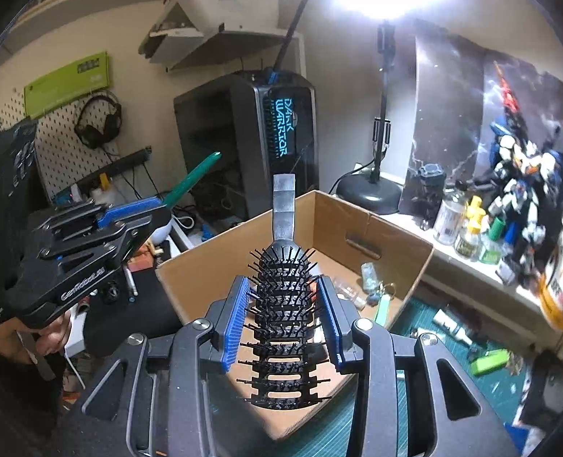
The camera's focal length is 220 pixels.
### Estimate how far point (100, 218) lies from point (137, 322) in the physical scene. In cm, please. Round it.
Around 36cm, point to point.

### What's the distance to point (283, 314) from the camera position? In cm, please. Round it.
11cm, roughly.

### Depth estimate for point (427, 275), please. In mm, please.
Close to 407mm.

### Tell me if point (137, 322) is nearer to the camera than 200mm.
no

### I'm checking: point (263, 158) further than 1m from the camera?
no

